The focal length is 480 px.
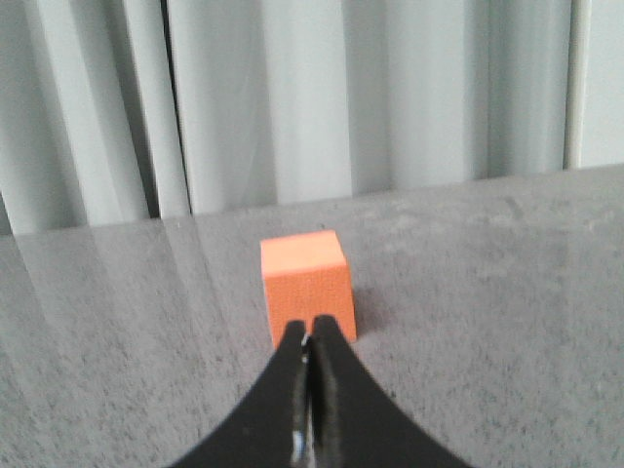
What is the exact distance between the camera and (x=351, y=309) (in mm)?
330

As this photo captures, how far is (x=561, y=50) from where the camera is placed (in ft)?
2.051

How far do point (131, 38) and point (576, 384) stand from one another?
59.6cm

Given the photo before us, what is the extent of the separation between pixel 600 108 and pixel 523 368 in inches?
19.62

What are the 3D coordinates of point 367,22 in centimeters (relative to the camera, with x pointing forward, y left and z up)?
(62.1, -7.5, 25.7)

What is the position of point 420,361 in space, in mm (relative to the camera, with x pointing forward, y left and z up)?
(306, -71, -88)

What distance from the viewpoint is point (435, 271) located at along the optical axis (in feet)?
1.396

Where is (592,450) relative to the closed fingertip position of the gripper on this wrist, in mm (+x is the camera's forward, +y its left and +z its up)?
(110, -130, -75)

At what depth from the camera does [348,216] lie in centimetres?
59.9

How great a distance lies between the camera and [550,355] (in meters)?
0.296

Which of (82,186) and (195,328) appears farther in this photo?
(82,186)

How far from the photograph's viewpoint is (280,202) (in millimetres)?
718

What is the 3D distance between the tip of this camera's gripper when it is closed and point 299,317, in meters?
0.214

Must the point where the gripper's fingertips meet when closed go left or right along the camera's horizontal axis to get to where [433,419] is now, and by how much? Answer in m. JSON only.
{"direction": "right", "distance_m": 0.063}

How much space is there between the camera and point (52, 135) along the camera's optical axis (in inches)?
26.83

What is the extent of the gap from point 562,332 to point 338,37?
442 millimetres

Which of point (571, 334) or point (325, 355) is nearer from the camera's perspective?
point (325, 355)

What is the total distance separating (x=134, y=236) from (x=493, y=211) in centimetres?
44.3

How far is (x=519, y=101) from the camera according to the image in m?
0.667

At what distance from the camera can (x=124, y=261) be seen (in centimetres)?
53.9

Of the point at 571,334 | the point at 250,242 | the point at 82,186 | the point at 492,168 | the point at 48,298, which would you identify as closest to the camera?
the point at 571,334

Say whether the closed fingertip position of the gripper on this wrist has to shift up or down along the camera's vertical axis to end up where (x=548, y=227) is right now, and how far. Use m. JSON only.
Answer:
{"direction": "up", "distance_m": 0.027}

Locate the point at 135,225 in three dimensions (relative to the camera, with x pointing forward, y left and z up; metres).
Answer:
(0.665, 0.239, -0.004)

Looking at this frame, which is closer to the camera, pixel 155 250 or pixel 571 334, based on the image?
pixel 571 334

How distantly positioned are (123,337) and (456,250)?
30.7cm

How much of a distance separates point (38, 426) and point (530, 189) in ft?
1.878

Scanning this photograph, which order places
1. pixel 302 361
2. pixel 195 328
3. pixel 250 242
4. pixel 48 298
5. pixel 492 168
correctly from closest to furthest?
pixel 302 361
pixel 195 328
pixel 48 298
pixel 250 242
pixel 492 168
